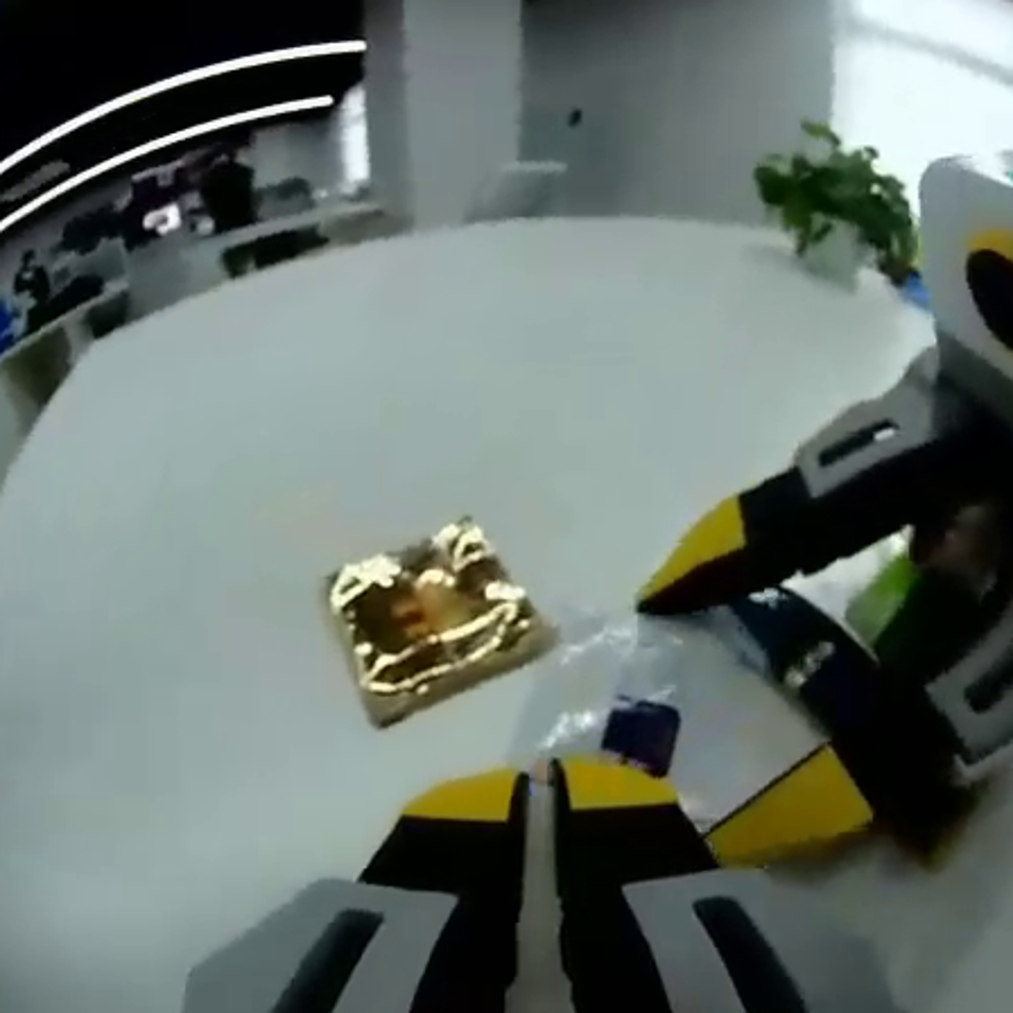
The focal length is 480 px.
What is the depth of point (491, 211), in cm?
95.0
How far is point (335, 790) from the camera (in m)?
0.117
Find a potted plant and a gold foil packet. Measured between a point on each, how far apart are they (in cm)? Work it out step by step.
Potted plant: at (844, 213), depth ≈ 58.1 cm
Gold foil packet: at (433, 620), depth ≈ 16.0 cm
Gap across the image ≈ 88.9 cm
Depth gap = 58.1 − 16.0 = 42.1 cm
Distance = √(gap across the image² + depth gap²) = √(88.9² + 42.1²) = 98.4 cm
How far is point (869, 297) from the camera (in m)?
0.656
